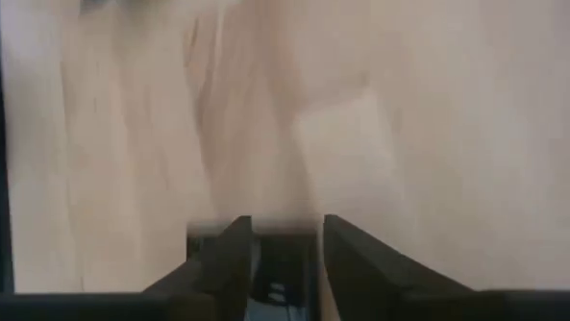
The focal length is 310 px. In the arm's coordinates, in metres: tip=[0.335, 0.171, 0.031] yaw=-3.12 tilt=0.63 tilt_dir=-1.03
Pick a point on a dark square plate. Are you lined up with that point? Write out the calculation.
Dark square plate: pixel (285, 274)
Where the gripper would land if it went straight down: (312, 229)
Offset right in the image ~ -0.012 m
Offset up in the image ~ -0.021 m
Image right, in the arm's axes = (cos(yaw), sin(yaw)) = (cos(-3.12), sin(-3.12)) = (-1.000, -0.022)
Image up, in the arm's axes = (-sin(yaw), cos(yaw)) = (0.022, -1.000)
Move = offset right * image right + offset up * image up = -0.012 * (-1.000, -0.022) + (-0.021) * (0.022, -1.000) = (0.012, 0.021) m
New position = tip + move = (0.335, 0.171) + (0.012, 0.021) = (0.347, 0.192) m
Length of the move = sqrt(0.012**2 + 0.021**2) = 0.024 m
Lined up (within 0.02 m)? 0.024 >= 0.02, so no
